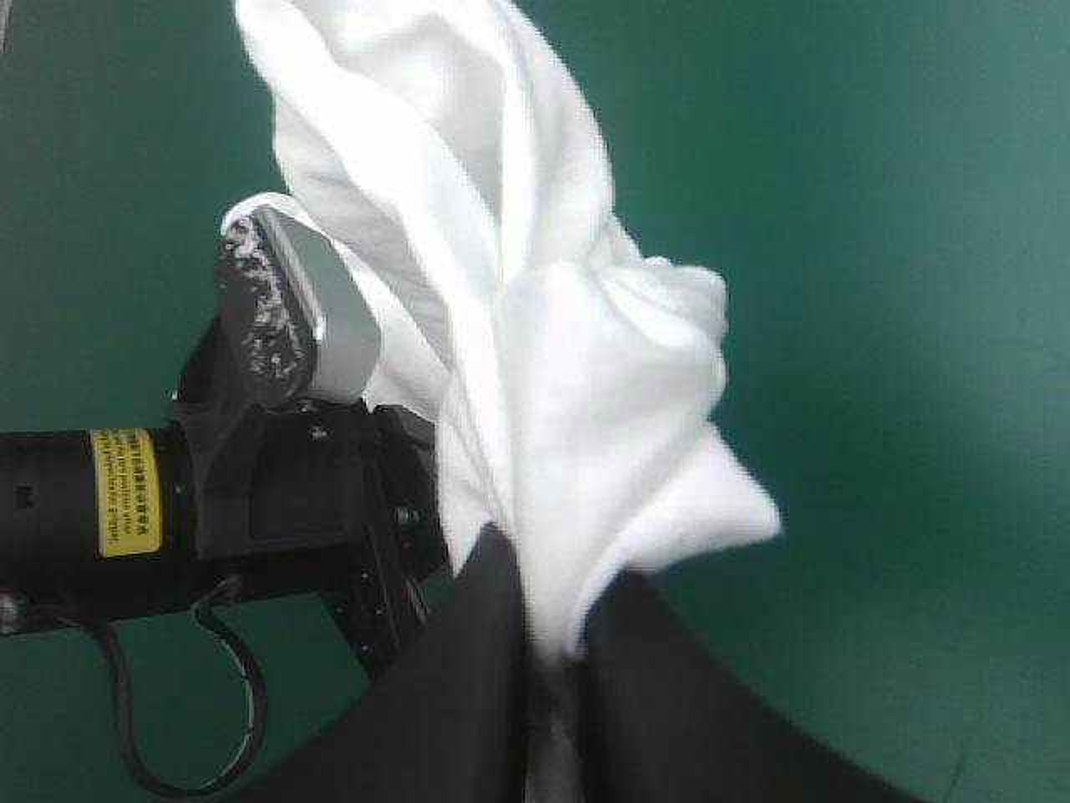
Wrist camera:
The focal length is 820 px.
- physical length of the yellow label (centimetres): 3.9
